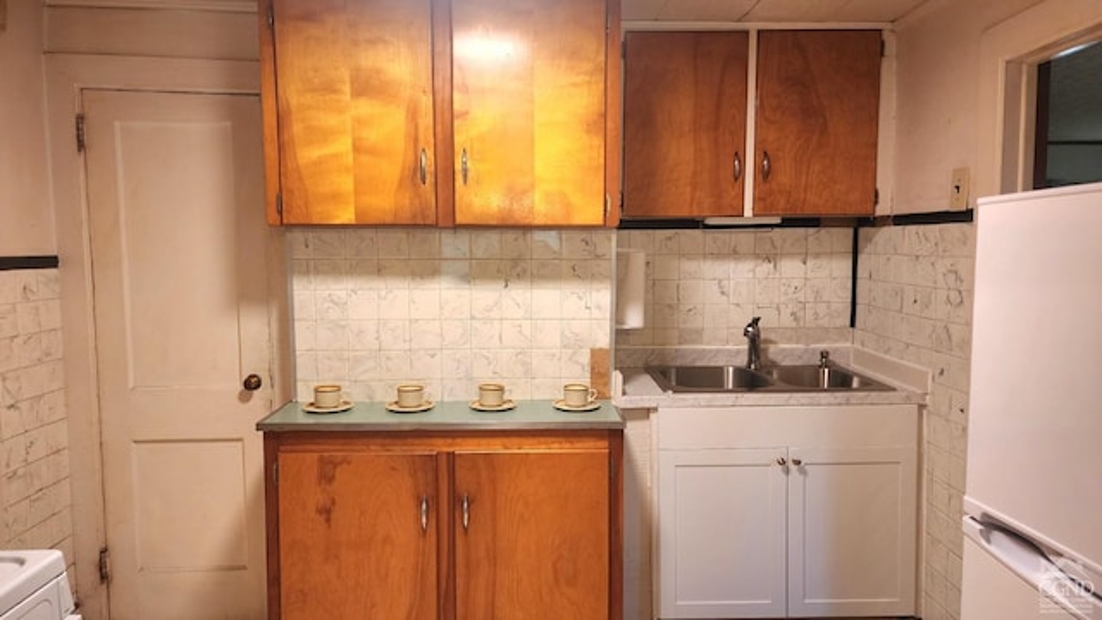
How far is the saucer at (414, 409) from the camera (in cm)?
213.7
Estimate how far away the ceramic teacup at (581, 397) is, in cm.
213.9
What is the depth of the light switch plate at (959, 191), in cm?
213.1
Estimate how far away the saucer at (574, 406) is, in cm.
213.7
